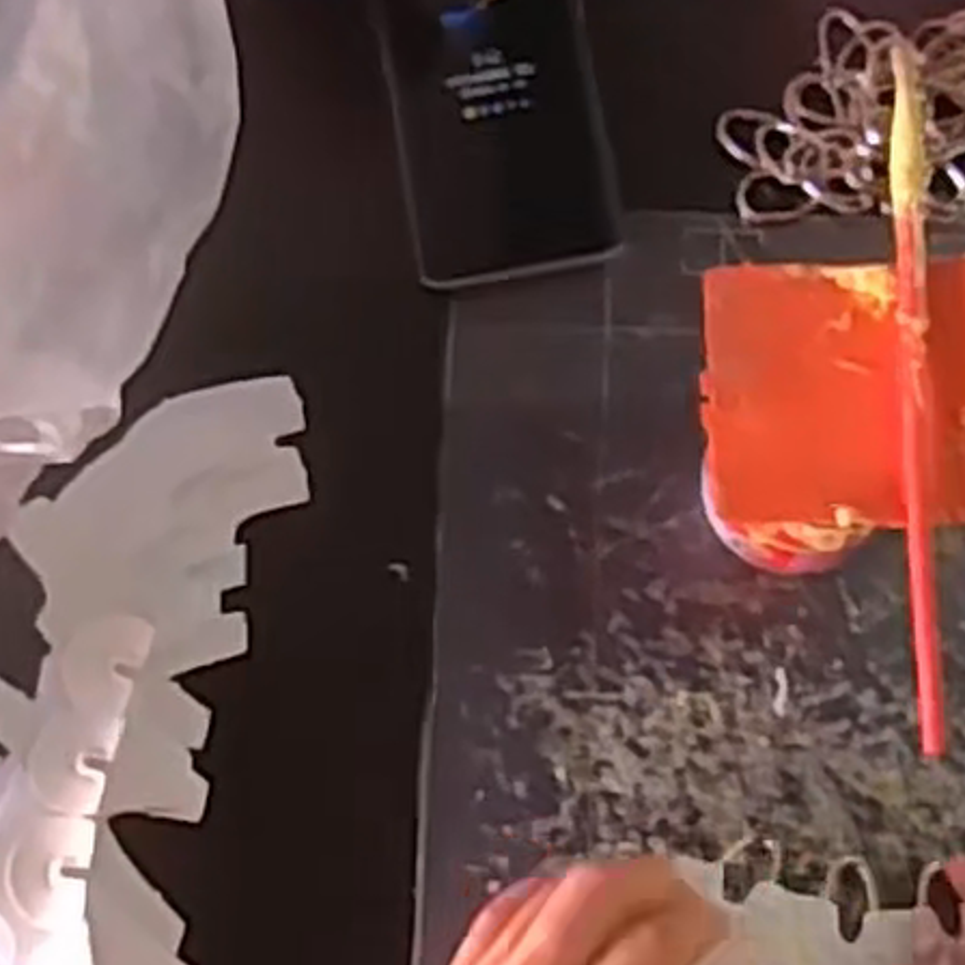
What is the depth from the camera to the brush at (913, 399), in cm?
41.8
